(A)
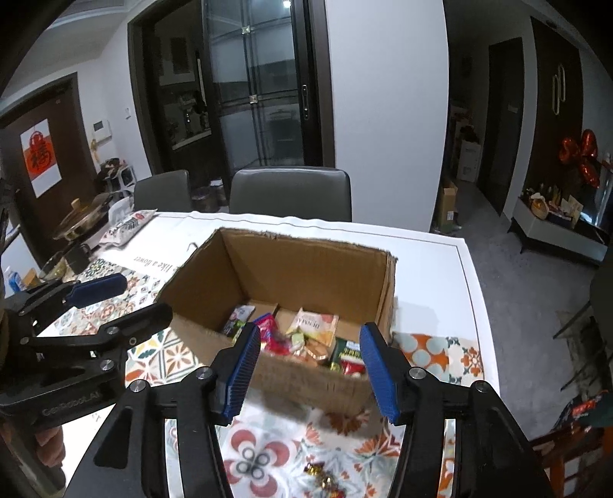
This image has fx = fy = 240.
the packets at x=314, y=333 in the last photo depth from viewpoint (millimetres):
315
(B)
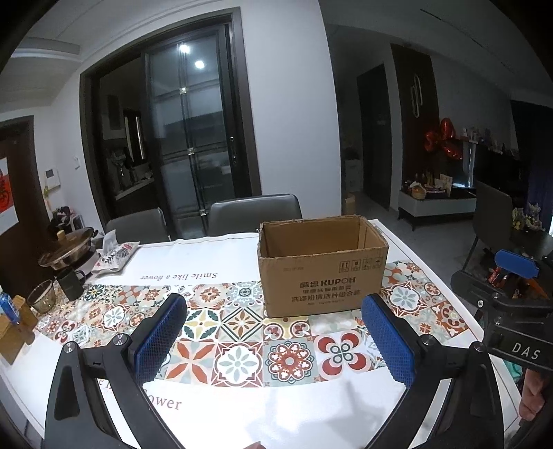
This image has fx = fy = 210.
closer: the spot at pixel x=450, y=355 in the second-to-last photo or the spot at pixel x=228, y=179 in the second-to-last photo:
spot at pixel x=450, y=355 in the second-to-last photo
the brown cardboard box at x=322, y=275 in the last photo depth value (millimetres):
354
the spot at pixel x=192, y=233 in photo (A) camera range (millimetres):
604
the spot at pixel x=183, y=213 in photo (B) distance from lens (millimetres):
1666
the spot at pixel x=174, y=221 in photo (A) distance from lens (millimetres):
679
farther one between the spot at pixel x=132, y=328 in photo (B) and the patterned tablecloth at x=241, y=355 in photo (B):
spot at pixel x=132, y=328 in photo (B)
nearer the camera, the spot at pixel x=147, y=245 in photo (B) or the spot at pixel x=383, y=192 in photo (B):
spot at pixel x=147, y=245 in photo (B)
